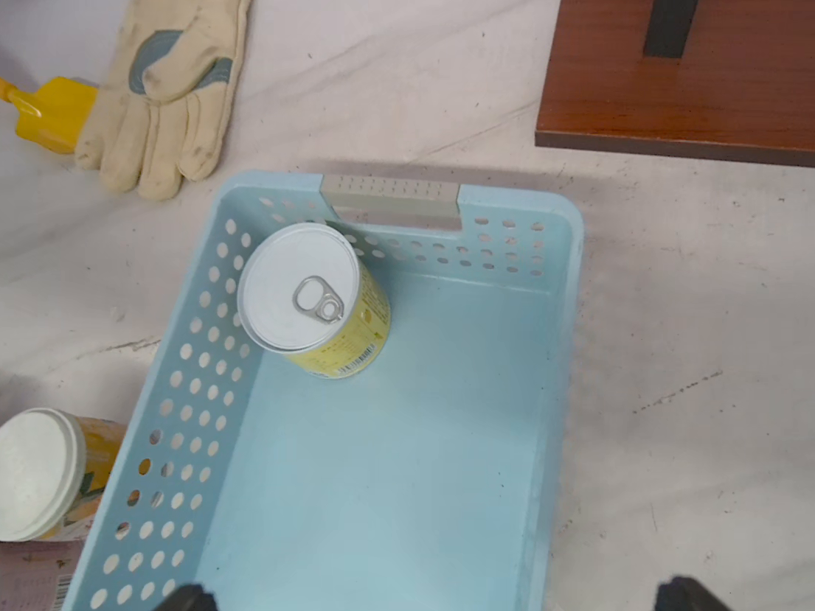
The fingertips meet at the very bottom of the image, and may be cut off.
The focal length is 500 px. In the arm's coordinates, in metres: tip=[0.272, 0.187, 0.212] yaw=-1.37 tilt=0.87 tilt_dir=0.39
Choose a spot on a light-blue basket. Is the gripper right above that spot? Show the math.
Light-blue basket: at (352, 505)
Where the gripper would land: (508, 566)
Offset right in the image ≈ -0.092 m
Offset up in the image ≈ 0.030 m
Image right, in the arm's axes = (cos(yaw), sin(yaw)) = (cos(-1.37), sin(-1.37)) = (0.199, -0.980)
Image up, in the arm's axes = (-sin(yaw), cos(yaw)) = (0.980, 0.199)
Move = offset right · image right + offset up · image up = -0.092 · (0.199, -0.980) + 0.030 · (0.980, 0.199) = (0.011, 0.096) m
Goal = tip + move = (0.272, 0.187) + (0.011, 0.096) = (0.283, 0.283) m
Distance to move = √(0.011² + 0.096²) = 0.097 m
Lined up (within 0.02 m)? 0.097 ≥ 0.02, so no
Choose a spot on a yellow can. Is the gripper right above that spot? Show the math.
Yellow can: at (313, 306)
Where the gripper would land: (508, 566)
Offset right in the image ≈ -0.098 m
Offset up in the image ≈ 0.125 m
Image right, in the arm's axes = (cos(yaw), sin(yaw)) = (cos(-1.37), sin(-1.37)) = (0.199, -0.980)
Image up, in the arm's axes = (-sin(yaw), cos(yaw)) = (0.980, 0.199)
Move = offset right · image right + offset up · image up = -0.098 · (0.199, -0.980) + 0.125 · (0.980, 0.199) = (0.103, 0.121) m
Goal = tip + move = (0.272, 0.187) + (0.103, 0.121) = (0.375, 0.308) m
Distance to move = √(0.103² + 0.121²) = 0.159 m
Lined up (within 0.02 m)? 0.159 ≥ 0.02, so no
